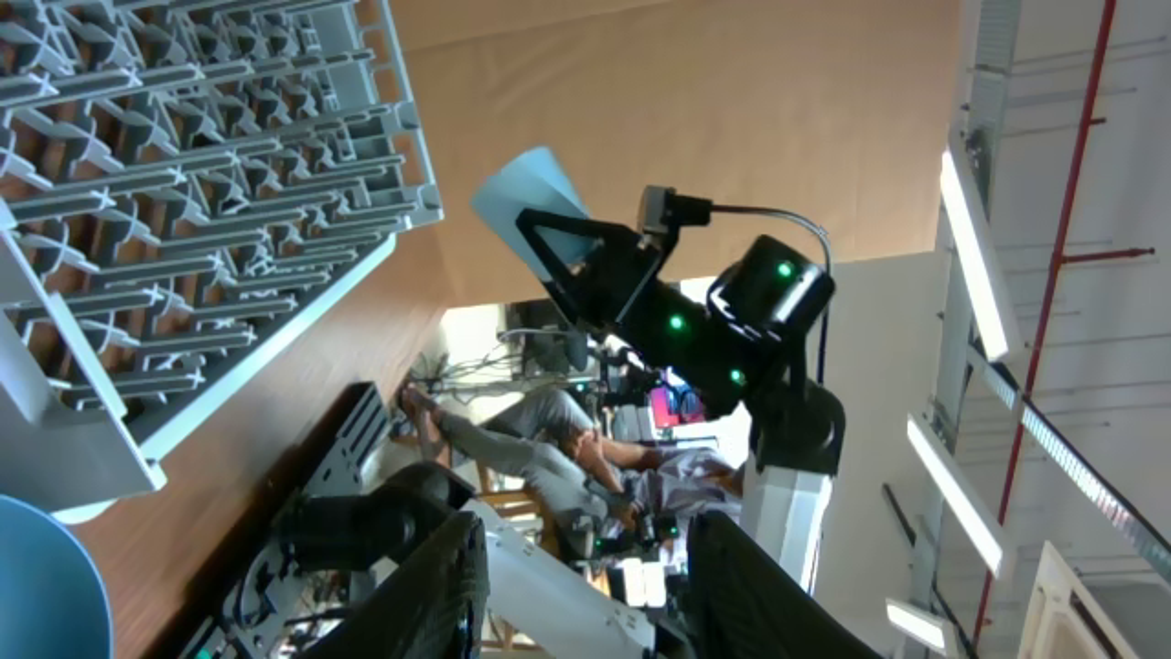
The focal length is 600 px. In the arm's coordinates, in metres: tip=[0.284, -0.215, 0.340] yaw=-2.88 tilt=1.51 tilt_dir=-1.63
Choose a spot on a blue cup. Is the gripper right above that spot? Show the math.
Blue cup: pixel (55, 604)
Spot straight below the gripper: left of the image
Offset right in the image ≈ 0.176 m
Offset up in the image ≈ 0.072 m
Image right, in the arm's axes = (cos(yaw), sin(yaw)) = (cos(-2.88), sin(-2.88)) = (-0.966, -0.259)
Image up, in the arm's axes = (-sin(yaw), cos(yaw)) = (0.259, -0.966)
Move = offset right × image right + offset up × image up = 0.176 × (-0.966, -0.259) + 0.072 × (0.259, -0.966) = (-0.151, -0.115) m
New position = tip + move = (0.284, -0.215) + (-0.151, -0.115) = (0.133, -0.330) m
Length of the move = √((-0.151)² + (-0.115)²) = 0.190 m
Lined up (within 0.02 m)? 0.190 ≥ 0.02, so no
